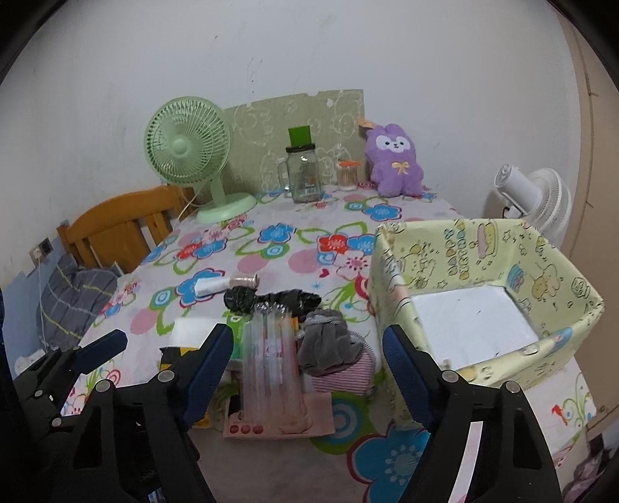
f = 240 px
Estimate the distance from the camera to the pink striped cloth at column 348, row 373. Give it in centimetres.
20 cm.
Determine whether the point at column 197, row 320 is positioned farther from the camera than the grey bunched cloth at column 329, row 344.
Yes.
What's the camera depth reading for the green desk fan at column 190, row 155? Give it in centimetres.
42 cm.
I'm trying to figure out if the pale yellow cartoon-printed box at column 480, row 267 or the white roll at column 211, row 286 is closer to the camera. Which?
The pale yellow cartoon-printed box.
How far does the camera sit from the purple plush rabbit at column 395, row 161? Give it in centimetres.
51 cm.
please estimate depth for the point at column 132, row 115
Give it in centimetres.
52 cm.
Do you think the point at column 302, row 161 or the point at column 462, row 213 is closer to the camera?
The point at column 302, row 161.
